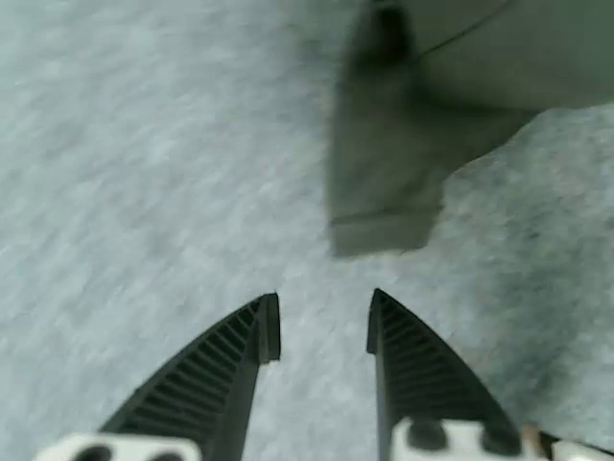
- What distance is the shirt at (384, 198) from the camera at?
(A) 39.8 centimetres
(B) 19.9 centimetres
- B
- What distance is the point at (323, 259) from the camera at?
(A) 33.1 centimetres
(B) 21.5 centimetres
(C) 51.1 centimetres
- B
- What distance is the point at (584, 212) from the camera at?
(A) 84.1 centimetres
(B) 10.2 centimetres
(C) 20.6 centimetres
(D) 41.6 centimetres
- C
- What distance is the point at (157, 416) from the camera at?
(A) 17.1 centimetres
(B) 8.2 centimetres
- B
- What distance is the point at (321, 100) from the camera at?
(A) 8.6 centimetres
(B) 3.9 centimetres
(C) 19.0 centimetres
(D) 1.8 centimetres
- C
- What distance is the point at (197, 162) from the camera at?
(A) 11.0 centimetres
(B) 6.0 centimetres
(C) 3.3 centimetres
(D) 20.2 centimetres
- D
